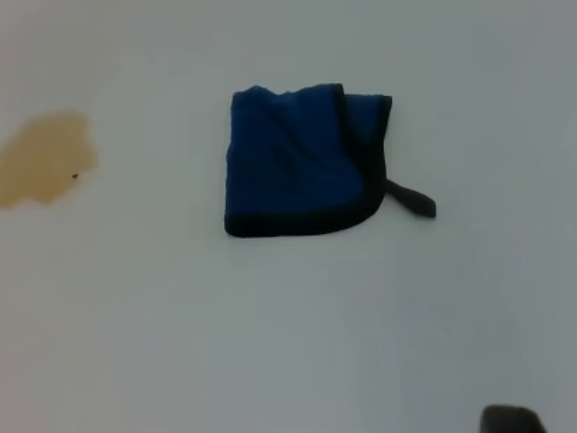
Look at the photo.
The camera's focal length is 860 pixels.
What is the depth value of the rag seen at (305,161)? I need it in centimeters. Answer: 57.9 cm
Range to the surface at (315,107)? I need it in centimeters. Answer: 60.2 cm
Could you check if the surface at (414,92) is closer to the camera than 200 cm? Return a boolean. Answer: True
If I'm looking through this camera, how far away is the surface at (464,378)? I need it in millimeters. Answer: 482 mm
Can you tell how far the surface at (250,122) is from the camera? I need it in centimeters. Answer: 60.2 cm
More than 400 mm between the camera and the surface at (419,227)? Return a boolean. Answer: True
